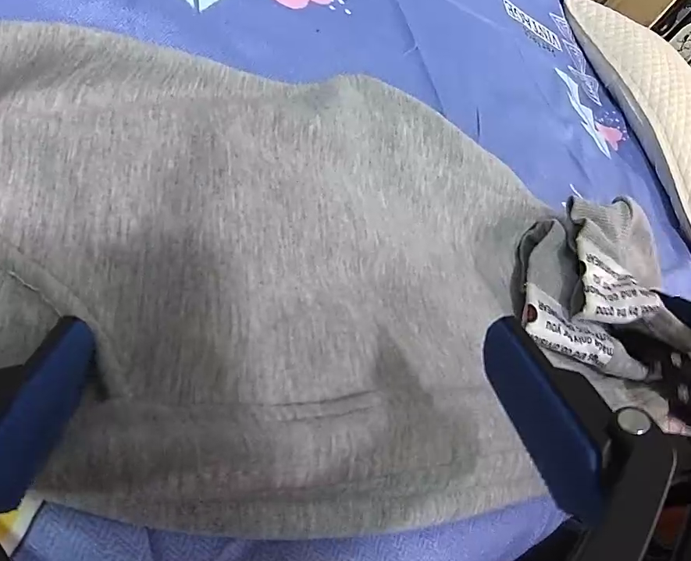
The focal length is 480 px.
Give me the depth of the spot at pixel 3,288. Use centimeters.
10.8 cm
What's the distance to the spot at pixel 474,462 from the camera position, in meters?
0.166 m
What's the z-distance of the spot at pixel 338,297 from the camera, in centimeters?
16.7 cm
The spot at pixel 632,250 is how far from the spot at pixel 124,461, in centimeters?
32.3 cm
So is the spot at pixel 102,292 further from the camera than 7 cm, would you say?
yes
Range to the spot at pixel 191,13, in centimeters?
24.3 cm
